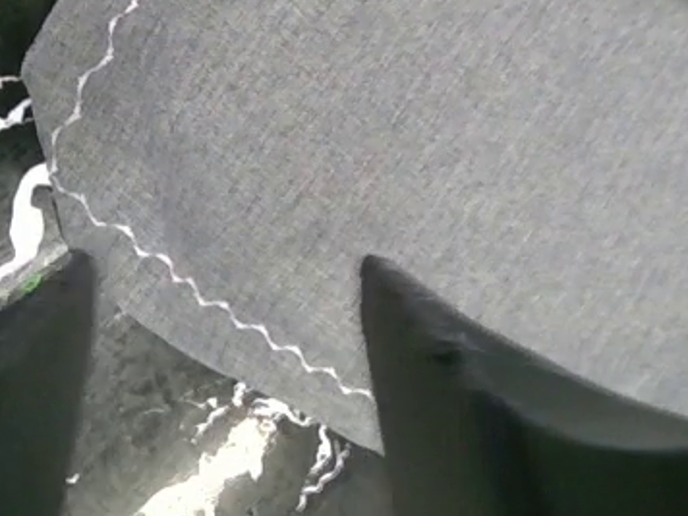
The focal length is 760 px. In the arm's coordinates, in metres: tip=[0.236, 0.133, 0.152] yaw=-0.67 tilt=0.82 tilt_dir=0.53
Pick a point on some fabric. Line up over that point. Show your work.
Fabric: pixel (420, 8)
Going straight down, the gripper lands at: (97, 182)
Offset right in the image ≈ 0.138 m
Offset up in the image ≈ 0.069 m
Image right, in the arm's axes = (cos(yaw), sin(yaw)) = (cos(-0.67), sin(-0.67)) = (0.784, -0.621)
Image up, in the arm's axes = (-sin(yaw), cos(yaw)) = (0.621, 0.784)
Move = offset right × image right + offset up × image up = 0.138 × (0.784, -0.621) + 0.069 × (0.621, 0.784) = (0.151, -0.032) m
Target = tip + move = (0.236, 0.133) + (0.151, -0.032) = (0.387, 0.101) m
Length of the move = √(0.151² + (-0.032)²) = 0.154 m
Lined up before moving (within 0.02 m)? 0.154 ≥ 0.02, so no
